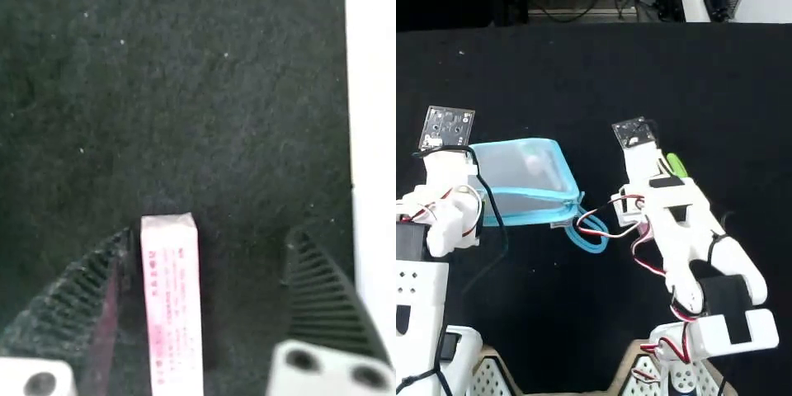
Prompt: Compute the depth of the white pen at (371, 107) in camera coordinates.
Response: 0.114 meters

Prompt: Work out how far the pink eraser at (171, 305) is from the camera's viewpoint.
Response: 0.115 meters

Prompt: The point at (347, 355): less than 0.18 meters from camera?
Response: yes

